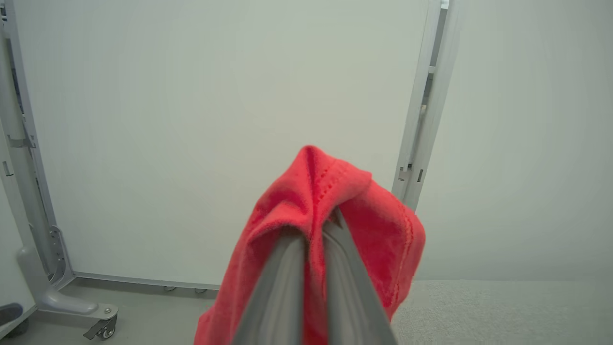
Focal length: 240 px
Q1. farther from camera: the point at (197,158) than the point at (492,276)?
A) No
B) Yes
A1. A) No

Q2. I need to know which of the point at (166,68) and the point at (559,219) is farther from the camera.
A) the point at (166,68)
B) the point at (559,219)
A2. B) the point at (559,219)

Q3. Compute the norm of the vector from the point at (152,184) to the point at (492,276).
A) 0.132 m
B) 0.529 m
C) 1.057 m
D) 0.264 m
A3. C) 1.057 m

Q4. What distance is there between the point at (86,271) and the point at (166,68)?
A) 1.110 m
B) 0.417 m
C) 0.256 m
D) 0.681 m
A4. D) 0.681 m

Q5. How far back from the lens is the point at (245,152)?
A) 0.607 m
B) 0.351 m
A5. A) 0.607 m

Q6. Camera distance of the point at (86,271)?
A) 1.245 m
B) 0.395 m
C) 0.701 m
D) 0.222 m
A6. C) 0.701 m

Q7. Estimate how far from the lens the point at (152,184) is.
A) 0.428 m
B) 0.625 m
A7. B) 0.625 m

